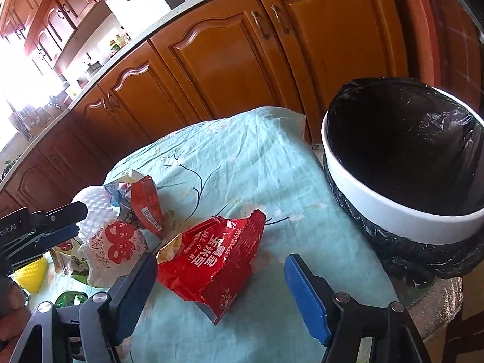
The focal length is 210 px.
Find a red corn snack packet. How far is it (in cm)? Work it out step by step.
Position in the image: (204, 264)
Endpoints: (188, 229), (249, 276)
Size in pixels = √((249 - 188)² + (276 - 229)²) = 77 px
Real size ≈ 5.6 cm
Distance = focal length × real size / size in pixels = 210 × 5.6 / 77 = 15.3 cm
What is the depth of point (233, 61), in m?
0.644
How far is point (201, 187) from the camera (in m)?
0.248
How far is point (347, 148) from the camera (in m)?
0.177
